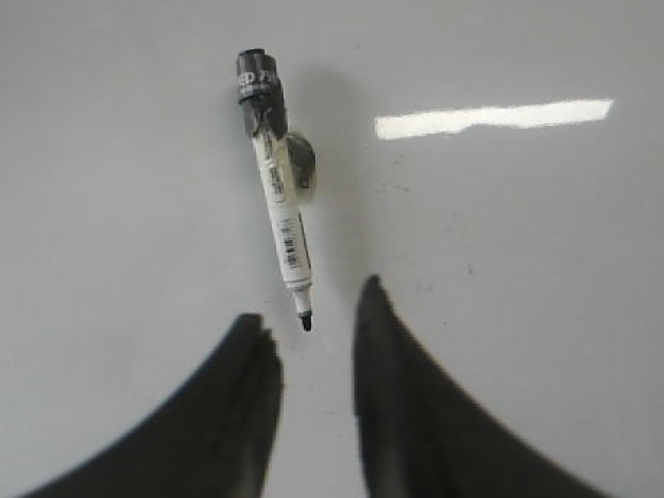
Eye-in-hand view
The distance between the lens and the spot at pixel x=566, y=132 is 36 centimetres.
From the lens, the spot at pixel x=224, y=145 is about 36 centimetres away.
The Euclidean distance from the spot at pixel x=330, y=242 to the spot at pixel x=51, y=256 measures 14 centimetres.
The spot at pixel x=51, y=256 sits 37 centimetres from the camera.
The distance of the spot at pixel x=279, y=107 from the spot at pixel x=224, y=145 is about 5 centimetres.
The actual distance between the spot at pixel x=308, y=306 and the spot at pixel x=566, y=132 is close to 16 centimetres.
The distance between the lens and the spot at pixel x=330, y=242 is 36 centimetres.
